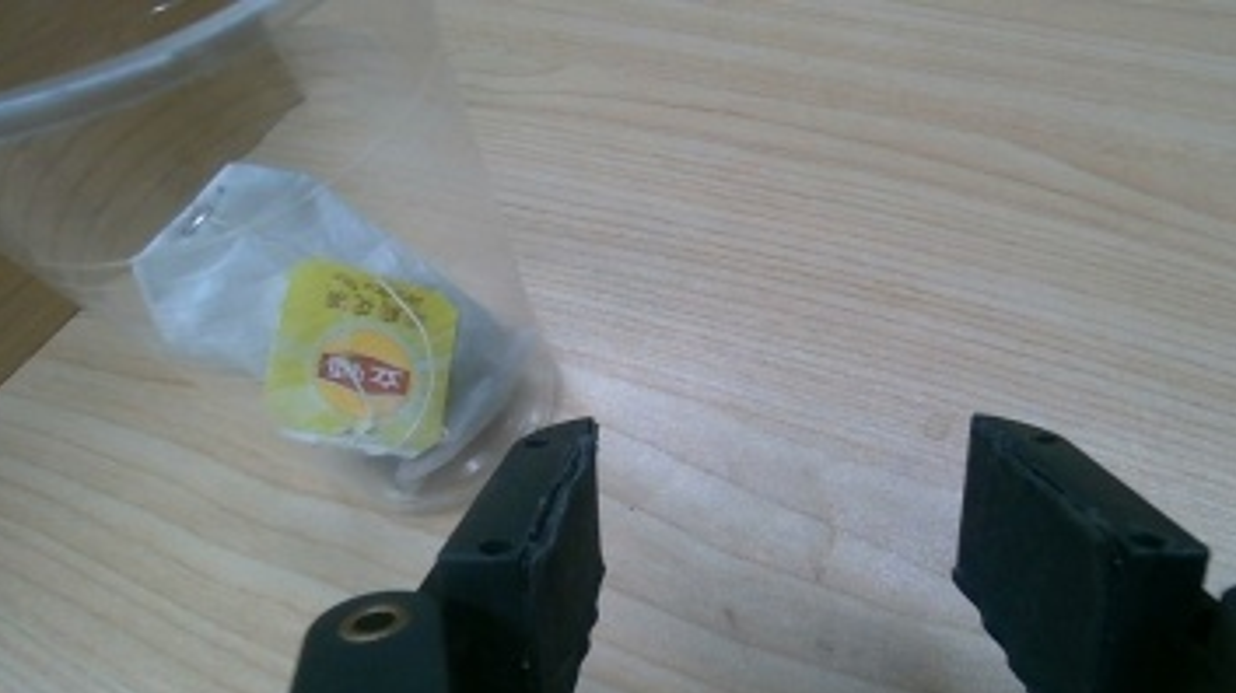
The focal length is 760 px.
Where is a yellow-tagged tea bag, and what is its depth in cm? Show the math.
Location: (365, 337)
Endpoints: (346, 444), (381, 277)
Apparent span = sqrt((381 - 346)^2 + (444 - 277)^2) = 171 px
True span ≈ 3.1 cm
Distance from the camera = focal length * true span / apparent span = 760 * 3.1 / 171 = 13.8 cm
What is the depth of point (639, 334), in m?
0.166
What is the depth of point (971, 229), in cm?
17.2
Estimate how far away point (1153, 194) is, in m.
0.171
